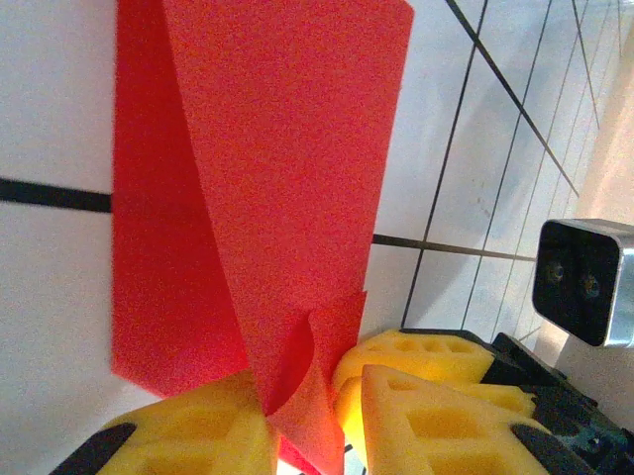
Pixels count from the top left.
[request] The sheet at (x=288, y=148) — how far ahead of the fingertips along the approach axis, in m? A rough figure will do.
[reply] 0.04m
